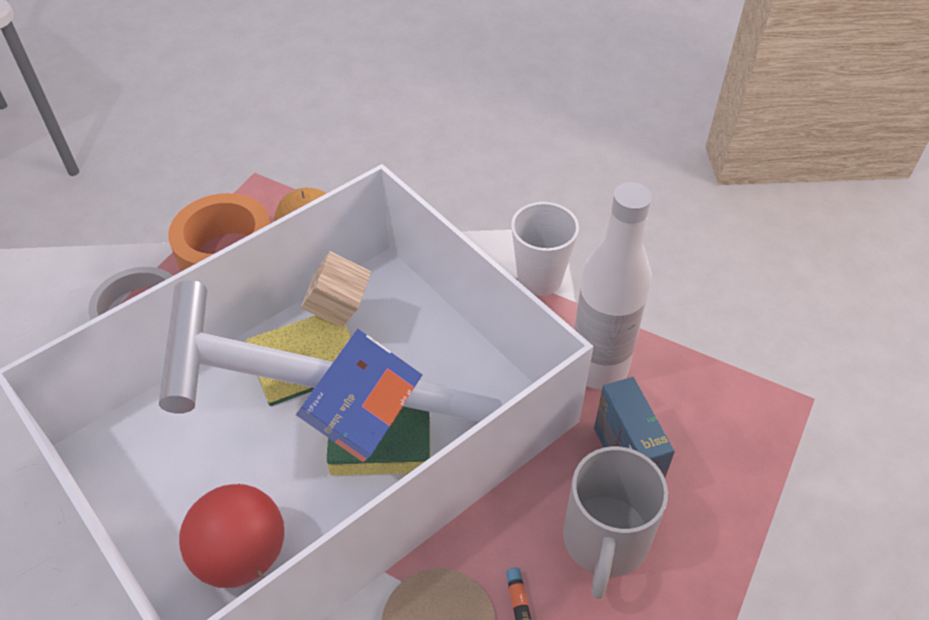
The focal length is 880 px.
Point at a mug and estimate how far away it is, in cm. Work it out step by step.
Location: (614, 503)
Edges: (591, 590), (631, 450)
Apparent span = √((631 − 591)² + (590 − 450)²) = 146 px
Real span ≈ 11.7 cm
Depth = focal length × real span / apparent span = 880 × 11.7 / 146 = 70.5 cm
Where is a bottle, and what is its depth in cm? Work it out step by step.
Location: (615, 288)
Edges: (582, 279), (647, 292)
Apparent span = √((647 − 582)² + (292 − 279)²) = 66 px
Real span ≈ 5.7 cm
Depth = focal length × real span / apparent span = 880 × 5.7 / 66 = 76.0 cm
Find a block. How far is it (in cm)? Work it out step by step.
Location: (336, 290)
Edges: (323, 318), (349, 261)
Apparent span = √((349 − 323)² + (318 − 261)²) = 63 px
Real span ≈ 6.0 cm
Depth = focal length × real span / apparent span = 880 × 6.0 / 63 = 83.8 cm
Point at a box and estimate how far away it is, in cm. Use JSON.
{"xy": [632, 423], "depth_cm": 75.1}
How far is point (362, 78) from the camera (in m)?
2.480
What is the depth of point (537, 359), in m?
0.830
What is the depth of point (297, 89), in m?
2.450
